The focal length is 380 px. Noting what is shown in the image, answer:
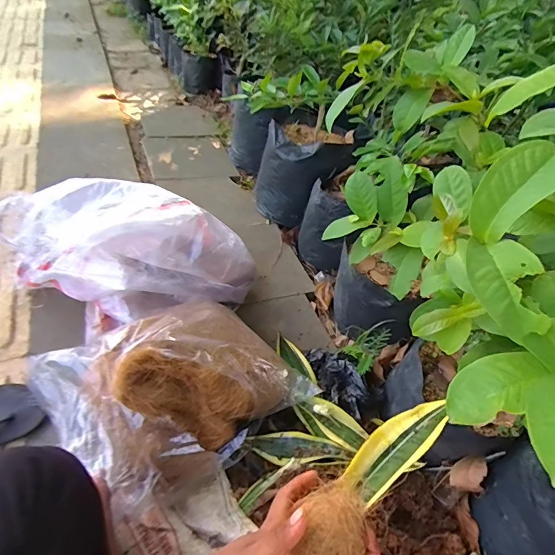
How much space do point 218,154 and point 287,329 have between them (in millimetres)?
875

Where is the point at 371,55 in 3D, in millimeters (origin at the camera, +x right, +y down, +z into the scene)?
(131, -307, 532)

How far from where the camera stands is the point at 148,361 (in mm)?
556

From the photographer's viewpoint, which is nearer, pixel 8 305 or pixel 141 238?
pixel 141 238

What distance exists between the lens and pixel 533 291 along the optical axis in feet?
1.18

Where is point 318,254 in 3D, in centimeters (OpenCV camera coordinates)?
(11.3, -6.4, 107.0)

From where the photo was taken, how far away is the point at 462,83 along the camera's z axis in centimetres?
47.1

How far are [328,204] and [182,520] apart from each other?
0.72 metres

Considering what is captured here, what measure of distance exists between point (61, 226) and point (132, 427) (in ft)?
1.53

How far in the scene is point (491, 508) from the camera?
0.61 metres

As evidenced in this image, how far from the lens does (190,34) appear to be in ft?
6.10

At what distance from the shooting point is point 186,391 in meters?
0.60

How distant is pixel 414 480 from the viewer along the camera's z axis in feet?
2.08

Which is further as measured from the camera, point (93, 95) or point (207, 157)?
point (93, 95)

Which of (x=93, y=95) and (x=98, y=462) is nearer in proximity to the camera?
(x=98, y=462)

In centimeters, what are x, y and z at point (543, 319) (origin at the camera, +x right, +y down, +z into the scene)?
(18.7, 2.9, 27.1)

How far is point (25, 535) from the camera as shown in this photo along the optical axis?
36.6 centimetres

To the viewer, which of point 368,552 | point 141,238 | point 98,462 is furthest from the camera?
point 141,238

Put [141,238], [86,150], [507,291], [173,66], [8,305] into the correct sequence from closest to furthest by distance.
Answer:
[507,291] → [141,238] → [8,305] → [86,150] → [173,66]

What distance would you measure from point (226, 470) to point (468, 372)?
46.5cm

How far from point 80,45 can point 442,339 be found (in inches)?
99.94

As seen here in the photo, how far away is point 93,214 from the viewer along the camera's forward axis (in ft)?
2.56

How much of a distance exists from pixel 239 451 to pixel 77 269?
0.46 m
